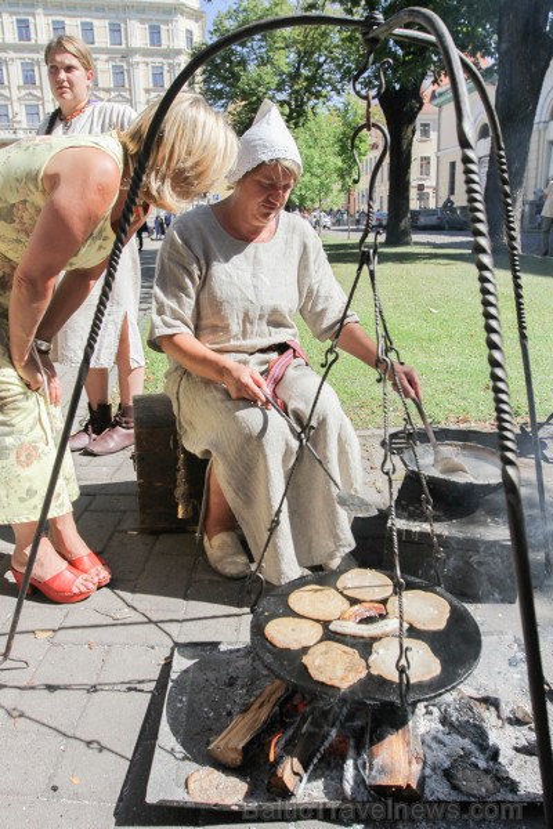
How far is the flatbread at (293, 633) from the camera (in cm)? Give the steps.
Edge pixels: (263, 630), (321, 636)
Actual span ~ 15.4 cm
Apparent span = sqrt((321 - 263)**2 + (636 - 630)**2) = 58 px
Focal length ~ 660 px
Distance from the camera = focal length * actual span / apparent span = 660 * 15.4 / 58 = 175.2 cm
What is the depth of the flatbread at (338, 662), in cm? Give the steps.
Edge pixels: (302, 664), (366, 664)
Actual span ~ 15.5 cm
Apparent span = 366 - 302 = 64 px
Distance from the camera = focal length * actual span / apparent span = 660 * 15.5 / 64 = 159.8 cm
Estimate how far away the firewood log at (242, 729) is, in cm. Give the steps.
Edge pixels: (277, 679), (223, 765)
Actual span ~ 25.8 cm
Apparent span = sqrt((277 - 223)**2 + (765 - 679)**2) = 102 px
Distance from the camera = focal length * actual span / apparent span = 660 * 25.8 / 102 = 166.9 cm
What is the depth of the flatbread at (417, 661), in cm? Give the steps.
Edge pixels: (368, 660), (441, 665)
Actual span ~ 18.1 cm
Apparent span = sqrt((441 - 368)**2 + (665 - 660)**2) = 73 px
Distance from the camera = focal length * actual span / apparent span = 660 * 18.1 / 73 = 163.6 cm
